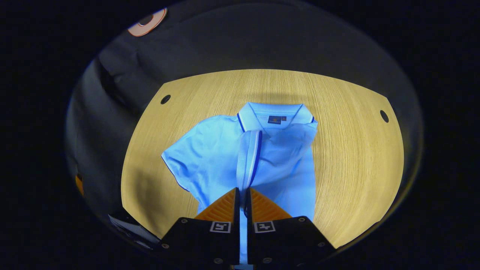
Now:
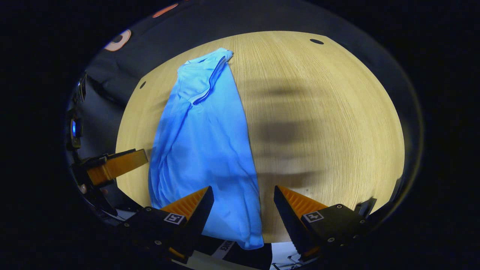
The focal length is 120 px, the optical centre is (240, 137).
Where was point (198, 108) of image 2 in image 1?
hidden
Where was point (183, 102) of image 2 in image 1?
hidden
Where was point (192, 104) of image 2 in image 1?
hidden
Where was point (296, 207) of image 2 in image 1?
on the gripper
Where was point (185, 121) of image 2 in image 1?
hidden
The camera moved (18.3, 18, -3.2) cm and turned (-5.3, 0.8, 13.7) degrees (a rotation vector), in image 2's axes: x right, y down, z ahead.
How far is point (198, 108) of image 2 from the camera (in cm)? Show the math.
Same point in image 1: hidden, so can't triangulate
Depth ≈ 22.0 cm
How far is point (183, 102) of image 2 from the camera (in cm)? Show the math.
Same point in image 1: hidden, so can't triangulate
Depth ≈ 22.6 cm
